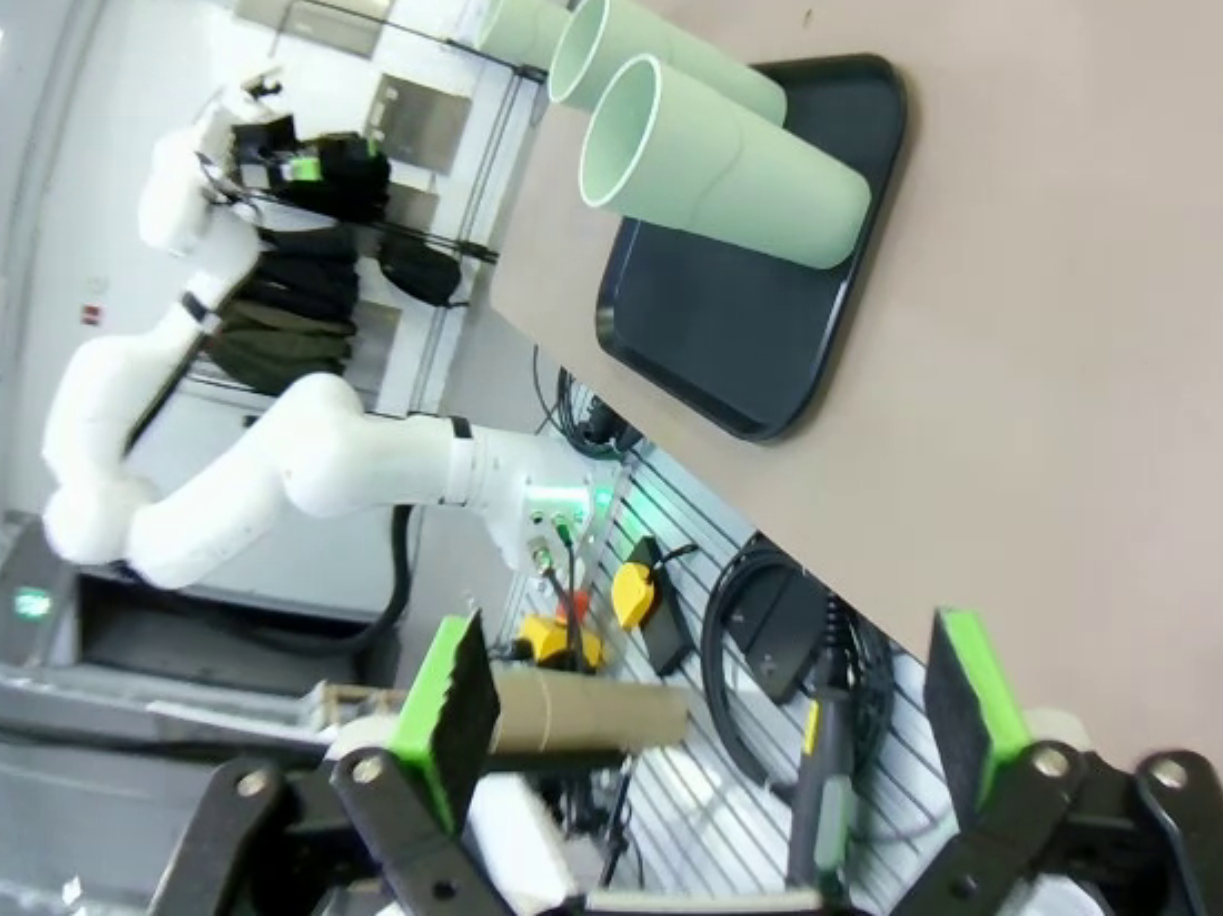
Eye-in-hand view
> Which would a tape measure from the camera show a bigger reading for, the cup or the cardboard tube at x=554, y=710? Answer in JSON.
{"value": "the cardboard tube"}
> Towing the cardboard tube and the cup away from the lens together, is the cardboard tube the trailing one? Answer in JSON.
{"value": "no"}
